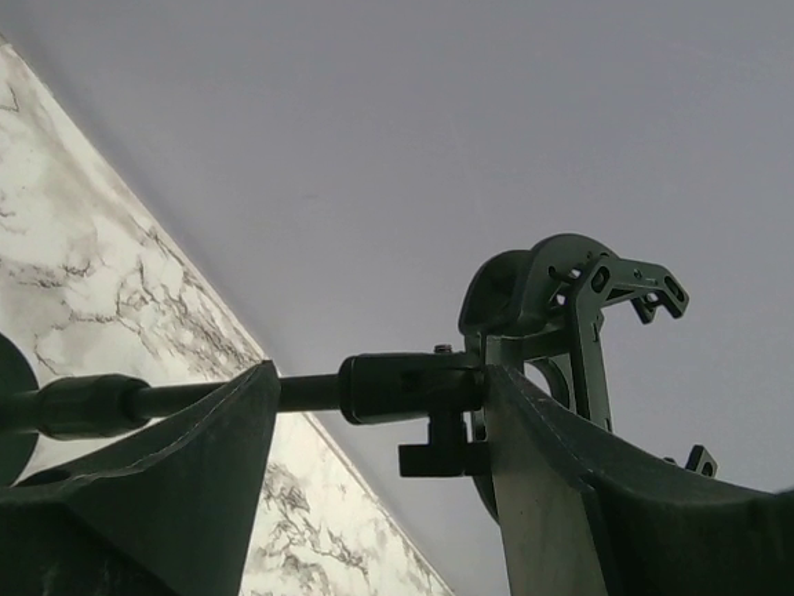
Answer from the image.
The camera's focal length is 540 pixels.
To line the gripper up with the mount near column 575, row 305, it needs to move 0.056m right.
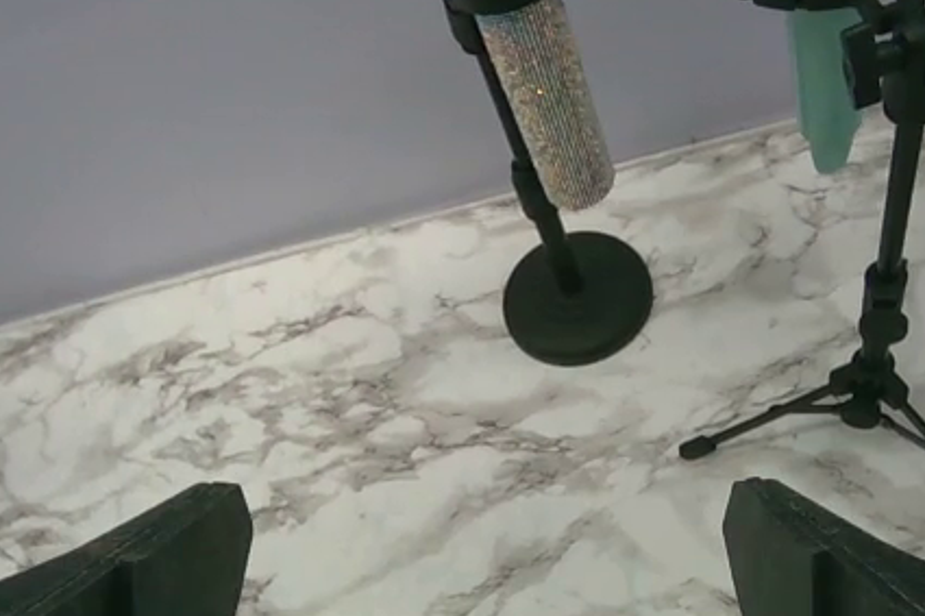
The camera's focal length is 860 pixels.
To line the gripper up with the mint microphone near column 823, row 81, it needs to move 0.145m right.
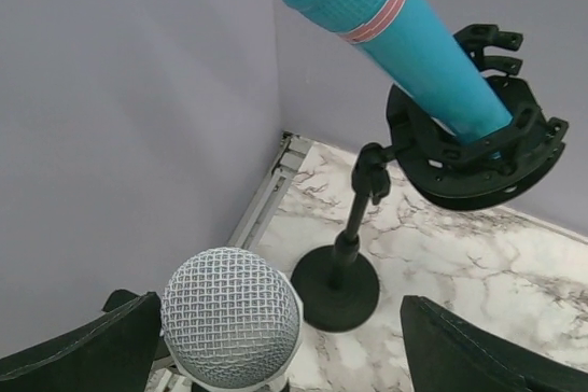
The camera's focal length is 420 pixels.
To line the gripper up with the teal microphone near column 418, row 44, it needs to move 0.057m right.
